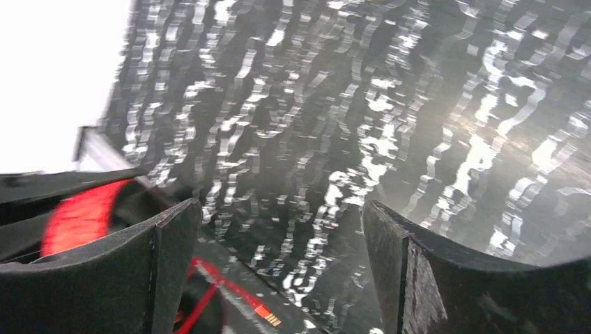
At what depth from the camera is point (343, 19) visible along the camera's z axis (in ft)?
1.329

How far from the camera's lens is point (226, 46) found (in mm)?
506

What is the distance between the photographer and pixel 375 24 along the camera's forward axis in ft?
1.260

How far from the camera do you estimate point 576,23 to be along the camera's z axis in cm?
29.1

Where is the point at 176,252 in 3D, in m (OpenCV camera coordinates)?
(-0.047, 0.033, 0.119)

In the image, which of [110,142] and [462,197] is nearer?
[462,197]

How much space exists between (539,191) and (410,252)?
1.014 feet

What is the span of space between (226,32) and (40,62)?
40.9 centimetres

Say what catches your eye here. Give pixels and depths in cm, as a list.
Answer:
- headphones [80, 216]: 19.8 cm

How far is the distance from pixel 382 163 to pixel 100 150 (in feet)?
2.162

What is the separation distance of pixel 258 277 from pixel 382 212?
0.417 meters

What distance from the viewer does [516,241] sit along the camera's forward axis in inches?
12.64

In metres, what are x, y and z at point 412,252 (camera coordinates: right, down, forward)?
(0.034, 0.024, 0.089)

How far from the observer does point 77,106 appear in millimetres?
698

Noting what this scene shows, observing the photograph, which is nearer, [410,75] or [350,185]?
[410,75]

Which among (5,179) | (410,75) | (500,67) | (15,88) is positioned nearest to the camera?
(5,179)

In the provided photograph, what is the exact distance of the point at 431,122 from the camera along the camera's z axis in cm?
35.8

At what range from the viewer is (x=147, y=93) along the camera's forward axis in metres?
0.615
